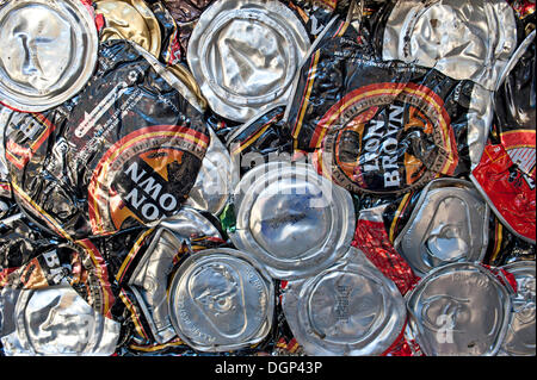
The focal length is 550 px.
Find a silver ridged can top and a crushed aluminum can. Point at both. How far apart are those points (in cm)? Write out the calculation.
Silver ridged can top: pixel (292, 219), depth ≈ 28.2 cm
Crushed aluminum can: pixel (109, 148), depth ≈ 27.5 cm
Offset in the image plane ≈ 9.9 cm
Depth offset = 28.2 − 27.5 = 0.7 cm
Straight-line distance = √(offset in the image plane² + depth offset²) = √(9.9² + 0.7²) = 9.9 cm
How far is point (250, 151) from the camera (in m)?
0.281
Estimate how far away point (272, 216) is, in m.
0.282
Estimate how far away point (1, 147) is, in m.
0.278
